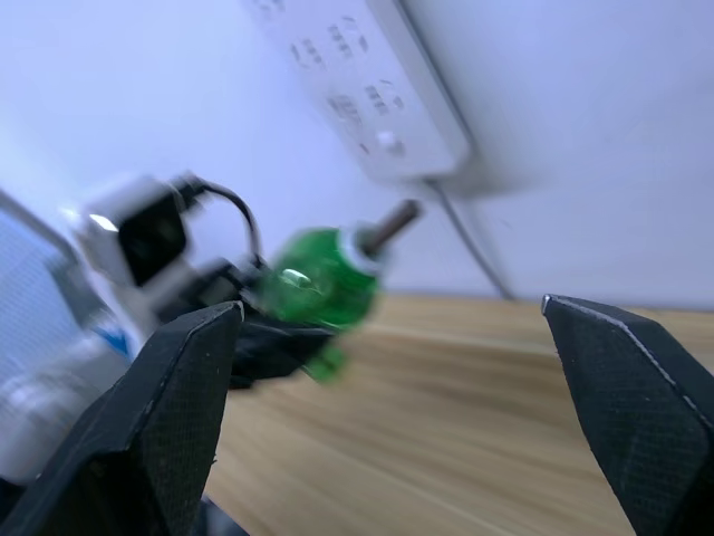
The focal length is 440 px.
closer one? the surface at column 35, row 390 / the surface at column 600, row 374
It looks like the surface at column 600, row 374 is nearer.
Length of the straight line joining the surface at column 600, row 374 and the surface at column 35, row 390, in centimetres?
About 30.0 cm, straight-line.
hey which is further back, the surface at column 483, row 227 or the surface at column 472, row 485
The surface at column 483, row 227 sits farther back.
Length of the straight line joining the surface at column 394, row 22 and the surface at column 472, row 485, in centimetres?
Around 32.2 cm, point to point.
